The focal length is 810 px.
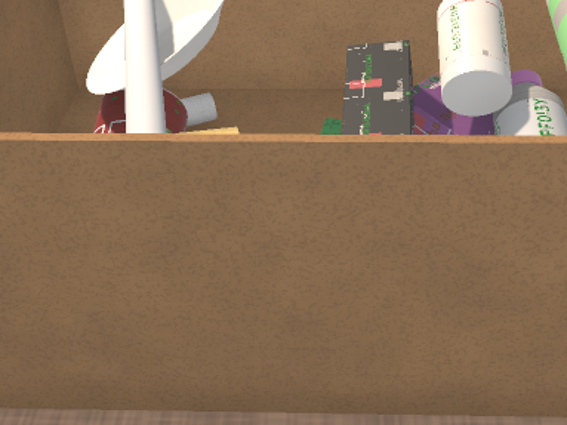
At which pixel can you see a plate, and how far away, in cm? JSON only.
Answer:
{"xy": [173, 28], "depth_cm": 68.7}

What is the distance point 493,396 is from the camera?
20.31 inches

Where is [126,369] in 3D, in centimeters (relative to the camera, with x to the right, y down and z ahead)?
(-9.8, 9.9, 52.1)

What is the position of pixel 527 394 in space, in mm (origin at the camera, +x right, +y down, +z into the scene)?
(155, 116, 513)

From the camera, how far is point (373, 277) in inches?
17.85

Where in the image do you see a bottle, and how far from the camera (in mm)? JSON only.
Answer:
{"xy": [472, 46], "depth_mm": 574}

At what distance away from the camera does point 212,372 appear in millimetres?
517

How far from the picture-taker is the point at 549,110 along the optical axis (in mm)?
573

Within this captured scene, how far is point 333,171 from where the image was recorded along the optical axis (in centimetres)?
40.6

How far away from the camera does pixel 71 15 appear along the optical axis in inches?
31.47

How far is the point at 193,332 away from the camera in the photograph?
494 mm

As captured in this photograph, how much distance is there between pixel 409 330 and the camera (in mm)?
481
